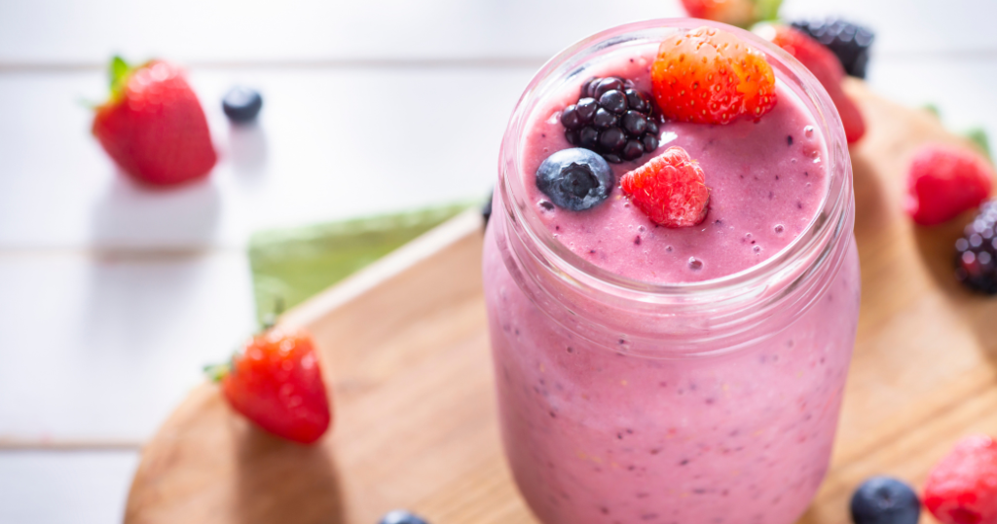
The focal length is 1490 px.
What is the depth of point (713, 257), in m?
0.299
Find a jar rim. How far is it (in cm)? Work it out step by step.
Pixel: (717, 284)
Edges: (501, 176), (848, 159)
Apparent size = √((848 - 501)² + (176 - 159)²) = 347 px
Physical size ≈ 7.1 cm
Distance from the camera = focal length × physical size / apparent size = 1490 × 7.1 / 347 = 30.5 cm
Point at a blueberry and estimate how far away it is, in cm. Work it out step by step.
Pixel: (575, 178)
Edges: (536, 174), (614, 182)
Apparent size = √((614 - 536)² + (182 - 174)²) = 78 px
Physical size ≈ 1.6 cm
Distance from the camera = focal length × physical size / apparent size = 1490 × 1.6 / 78 = 30.6 cm
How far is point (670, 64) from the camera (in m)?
0.309
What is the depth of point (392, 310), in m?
0.438
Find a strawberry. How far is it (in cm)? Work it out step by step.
Pixel: (711, 78)
Edges: (651, 69), (775, 88)
Apparent size = √((775 - 651)² + (88 - 69)²) = 125 px
Physical size ≈ 2.6 cm
Distance from the camera = focal length × physical size / apparent size = 1490 × 2.6 / 125 = 31.0 cm
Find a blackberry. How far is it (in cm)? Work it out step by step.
Pixel: (612, 120)
Edges: (565, 108), (657, 132)
Apparent size = √((657 - 565)² + (132 - 108)²) = 95 px
Physical size ≈ 2.0 cm
Distance from the camera = focal length × physical size / apparent size = 1490 × 2.0 / 95 = 31.4 cm
